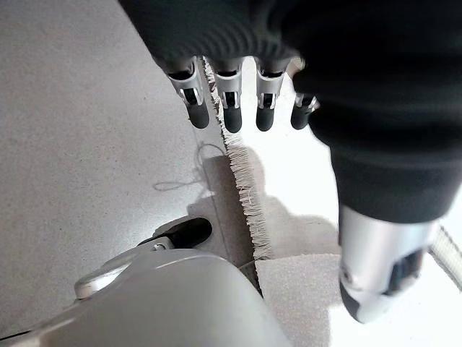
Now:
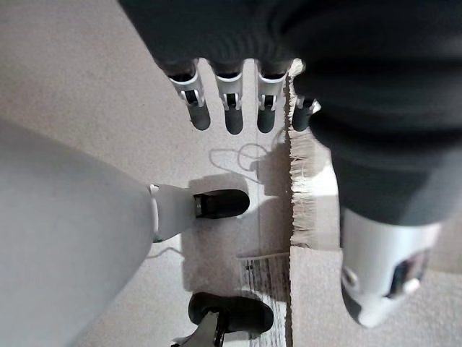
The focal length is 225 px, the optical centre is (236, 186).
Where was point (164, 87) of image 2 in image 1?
[100, 139]
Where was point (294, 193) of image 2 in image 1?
[247, 216]
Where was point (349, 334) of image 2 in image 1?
[311, 317]
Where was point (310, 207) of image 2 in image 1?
[262, 226]
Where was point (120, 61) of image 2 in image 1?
[44, 121]
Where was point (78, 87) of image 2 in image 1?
[3, 156]
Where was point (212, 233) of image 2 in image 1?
hidden
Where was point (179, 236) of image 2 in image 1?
hidden
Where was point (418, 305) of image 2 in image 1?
hidden
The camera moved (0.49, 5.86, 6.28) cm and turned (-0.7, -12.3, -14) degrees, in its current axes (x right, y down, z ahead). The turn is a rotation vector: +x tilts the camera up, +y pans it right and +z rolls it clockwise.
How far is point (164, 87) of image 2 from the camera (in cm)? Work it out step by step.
Match in image 1: (100, 139)
Lens distortion: small
Corrected for the turn = (100, 139) rotated by (0.7, 12.3, 14) degrees = (172, 117)
Parallax in y = 117 - 87 = 30 px
Pixels from centre = 117 - 186 = -69 px
Depth = (focal length · move down - pixels from centre · move ahead) / parallax = (225 · 5.86 - (-69) · 6.28) / 30 = (1318.5 - (-433.32)) / 30 = 1751.82 / 30 = 58.4 cm
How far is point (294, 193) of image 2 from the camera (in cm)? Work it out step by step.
Match in image 1: (247, 216)
Lens distortion: small
Corrected for the turn = (247, 216) rotated by (0.7, 12.3, 14) degrees = (289, 222)
Parallax in y = 222 - 193 = 29 px
Pixels from centre = 222 - 186 = 36 px
Depth = (focal length · move down - pixels from centre · move ahead) / parallax = (225 · 5.86 - 36 · 6.28) / 29 = (1318.5 - 226.08) / 29 = 1092.42 / 29 = 37.7 cm
